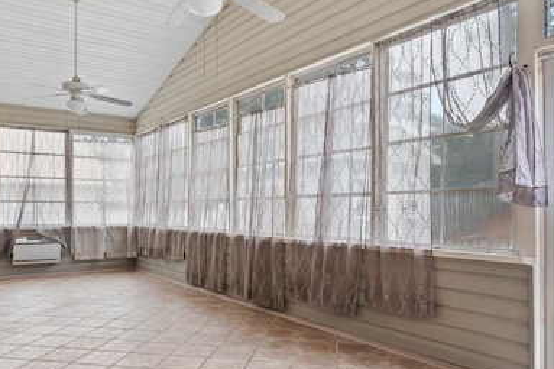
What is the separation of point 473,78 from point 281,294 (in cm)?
277

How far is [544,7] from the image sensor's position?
2.95 m

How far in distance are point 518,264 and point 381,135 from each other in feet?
4.72

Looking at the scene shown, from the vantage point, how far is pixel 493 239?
3.07 metres

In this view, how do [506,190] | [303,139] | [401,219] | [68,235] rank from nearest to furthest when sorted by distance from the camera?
1. [506,190]
2. [401,219]
3. [303,139]
4. [68,235]

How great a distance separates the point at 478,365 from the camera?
9.92ft

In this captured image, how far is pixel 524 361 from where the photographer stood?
9.21 feet

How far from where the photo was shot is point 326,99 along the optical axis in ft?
14.0

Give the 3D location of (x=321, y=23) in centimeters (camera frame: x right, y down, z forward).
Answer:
(43, -159, 445)

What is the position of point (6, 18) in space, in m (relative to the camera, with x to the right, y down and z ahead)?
(-3.56, -2.17, 5.48)

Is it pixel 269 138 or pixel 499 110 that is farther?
pixel 269 138

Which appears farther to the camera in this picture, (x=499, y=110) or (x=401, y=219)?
(x=401, y=219)

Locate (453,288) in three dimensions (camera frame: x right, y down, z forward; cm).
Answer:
(130, 79, 322)

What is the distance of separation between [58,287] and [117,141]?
3.22 metres

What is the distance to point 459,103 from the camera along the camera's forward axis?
3.25 m

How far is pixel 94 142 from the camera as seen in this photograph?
801 centimetres

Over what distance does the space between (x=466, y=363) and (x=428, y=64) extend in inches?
88.9

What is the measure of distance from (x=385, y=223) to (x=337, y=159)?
78 centimetres

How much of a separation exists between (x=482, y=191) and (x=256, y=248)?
8.33 feet

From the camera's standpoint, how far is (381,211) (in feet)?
12.1

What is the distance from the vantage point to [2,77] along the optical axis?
21.5ft

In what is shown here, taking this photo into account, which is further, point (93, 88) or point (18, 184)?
point (18, 184)

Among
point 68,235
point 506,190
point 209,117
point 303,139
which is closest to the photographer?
point 506,190
